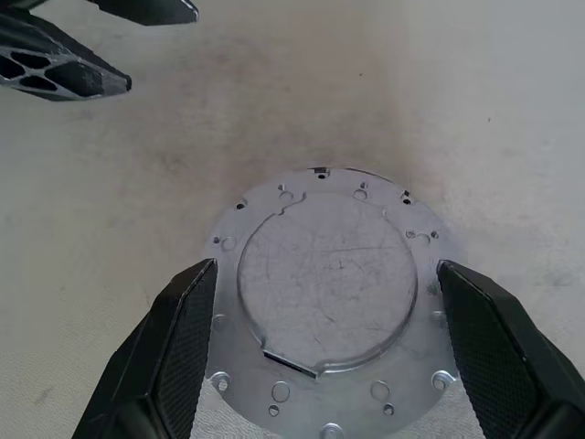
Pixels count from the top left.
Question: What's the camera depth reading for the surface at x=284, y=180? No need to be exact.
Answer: 120mm

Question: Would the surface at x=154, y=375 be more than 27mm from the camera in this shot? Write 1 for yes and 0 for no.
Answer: 1

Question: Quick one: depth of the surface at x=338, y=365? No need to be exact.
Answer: 91mm

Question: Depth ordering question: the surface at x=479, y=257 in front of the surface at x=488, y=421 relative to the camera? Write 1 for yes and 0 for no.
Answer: 0

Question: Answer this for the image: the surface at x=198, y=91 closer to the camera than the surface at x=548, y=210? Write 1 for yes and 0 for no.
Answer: 0

